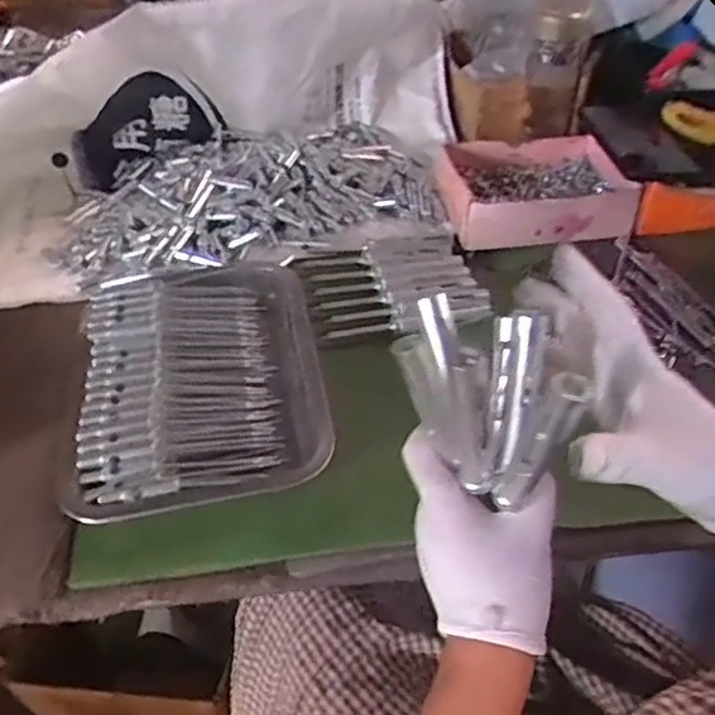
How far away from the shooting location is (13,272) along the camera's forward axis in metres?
0.72

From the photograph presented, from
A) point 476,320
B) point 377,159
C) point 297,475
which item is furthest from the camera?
point 377,159

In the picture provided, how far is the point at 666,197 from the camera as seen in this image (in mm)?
676

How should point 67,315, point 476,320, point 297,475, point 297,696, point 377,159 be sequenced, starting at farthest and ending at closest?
point 377,159, point 67,315, point 476,320, point 297,696, point 297,475

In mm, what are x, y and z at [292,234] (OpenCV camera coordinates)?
(-67, -127, 726)

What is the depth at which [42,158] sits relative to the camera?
83.8 centimetres

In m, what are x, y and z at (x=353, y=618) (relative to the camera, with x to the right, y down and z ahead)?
(-0.003, 0.205, 0.553)

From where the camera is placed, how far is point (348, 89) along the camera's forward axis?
87.2 cm

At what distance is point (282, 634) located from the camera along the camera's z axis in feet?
1.88

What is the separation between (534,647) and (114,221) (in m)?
0.59

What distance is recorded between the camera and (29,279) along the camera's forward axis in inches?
28.10

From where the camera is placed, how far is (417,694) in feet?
1.74

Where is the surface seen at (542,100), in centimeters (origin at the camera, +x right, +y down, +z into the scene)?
(21.1, -29.4, 80.6)

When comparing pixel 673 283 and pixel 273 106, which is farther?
pixel 273 106

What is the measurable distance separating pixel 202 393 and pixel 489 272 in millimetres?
300

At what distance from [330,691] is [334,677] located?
0.034 ft

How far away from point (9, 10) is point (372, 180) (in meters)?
0.93

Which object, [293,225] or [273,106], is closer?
[293,225]

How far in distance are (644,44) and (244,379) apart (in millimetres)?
640

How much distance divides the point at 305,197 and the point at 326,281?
134mm

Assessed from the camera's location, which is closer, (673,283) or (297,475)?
(297,475)

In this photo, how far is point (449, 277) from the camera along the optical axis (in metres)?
0.66

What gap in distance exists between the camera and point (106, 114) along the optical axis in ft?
2.69
